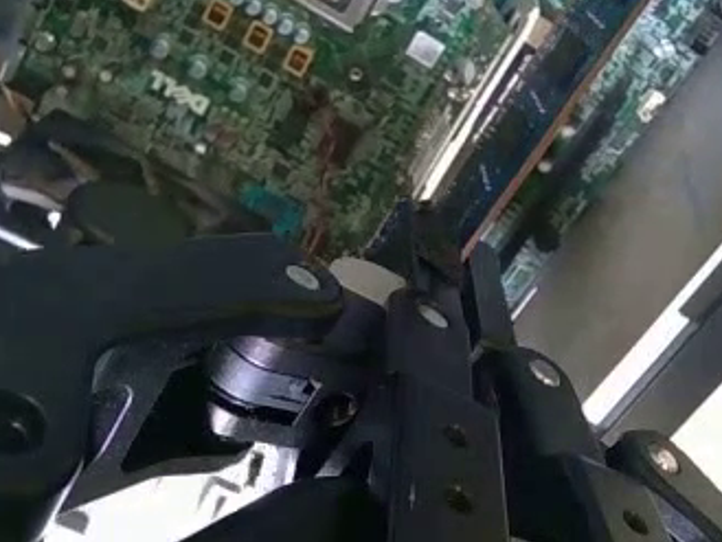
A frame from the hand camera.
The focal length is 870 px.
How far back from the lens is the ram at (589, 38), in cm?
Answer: Roughly 15.0 centimetres from the viewpoint.
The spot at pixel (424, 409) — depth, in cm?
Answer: Close to 9.4 centimetres.
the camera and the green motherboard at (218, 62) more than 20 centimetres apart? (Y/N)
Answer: Y
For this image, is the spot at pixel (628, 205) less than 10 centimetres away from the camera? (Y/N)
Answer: N
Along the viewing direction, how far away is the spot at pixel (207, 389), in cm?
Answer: Estimated at 10.7 centimetres.
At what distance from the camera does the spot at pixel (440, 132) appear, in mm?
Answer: 322 millimetres or so.
